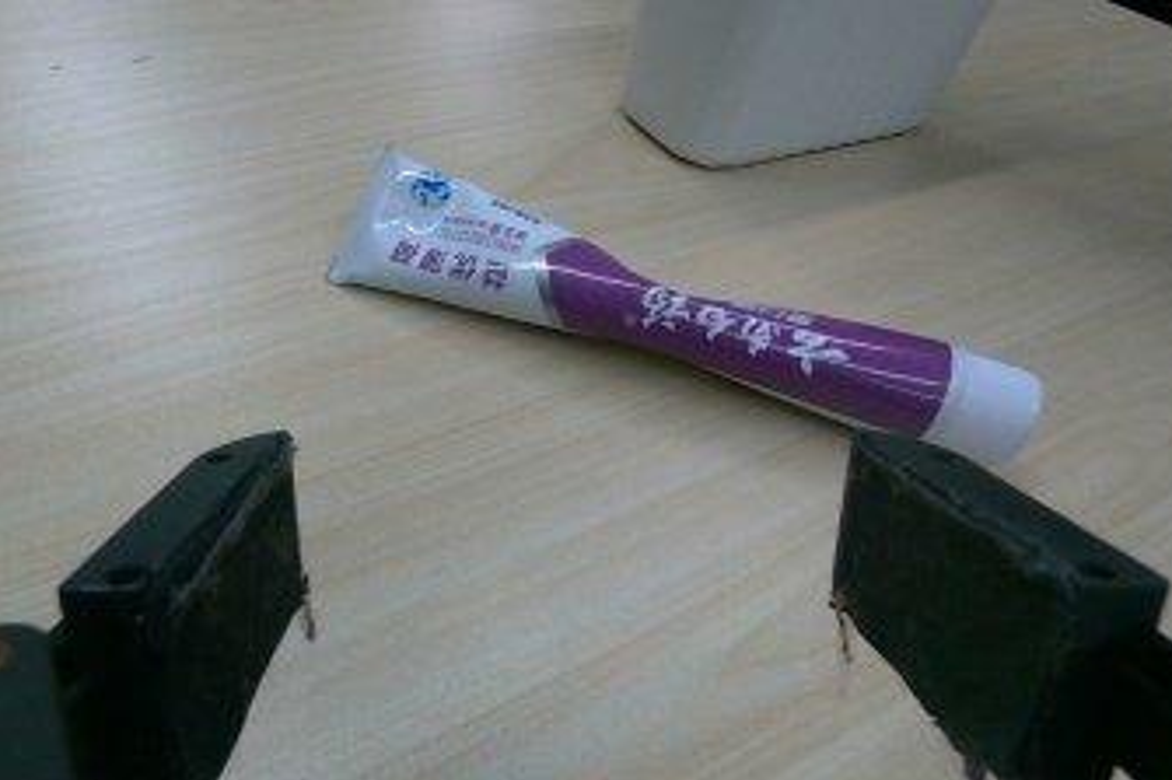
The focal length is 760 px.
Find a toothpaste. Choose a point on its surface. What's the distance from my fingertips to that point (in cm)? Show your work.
Where the fingertips would meet: pixel (576, 470), depth ≈ 11.4 cm
Toothpaste: pixel (680, 323), depth ≈ 20.1 cm
Forward = object depth - fingertip depth = 20.1 - 11.4 = 8.7 cm
Right of the fingertips ≈ 3.5 cm
Down from the fingertips ≈ -3.3 cm
Distance = √(forward² + right² + down²) = √(8.7² + 3.5² + (-3.3)²) = 9.9 cm
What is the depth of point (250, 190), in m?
0.266
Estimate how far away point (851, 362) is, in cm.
19.4
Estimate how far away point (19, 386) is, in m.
0.193
